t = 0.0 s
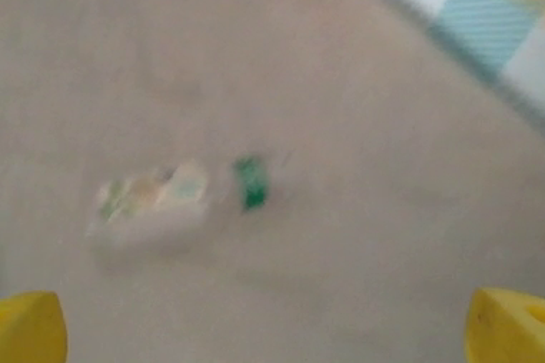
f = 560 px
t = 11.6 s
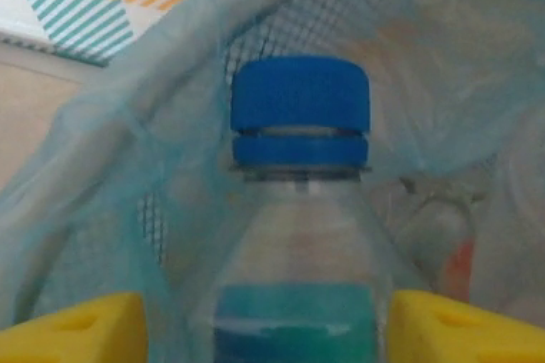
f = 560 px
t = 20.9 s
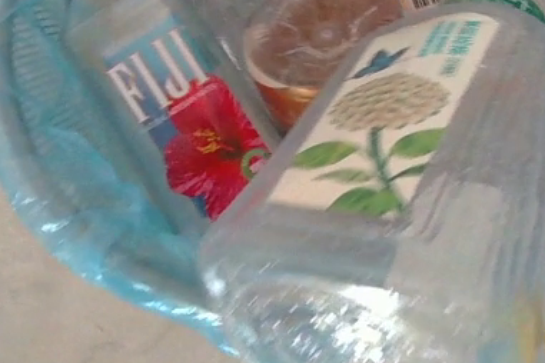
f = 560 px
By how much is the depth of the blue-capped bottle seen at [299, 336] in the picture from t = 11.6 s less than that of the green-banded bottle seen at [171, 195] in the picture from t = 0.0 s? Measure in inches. 12.0
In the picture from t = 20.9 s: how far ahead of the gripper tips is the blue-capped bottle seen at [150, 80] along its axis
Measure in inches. 5.0
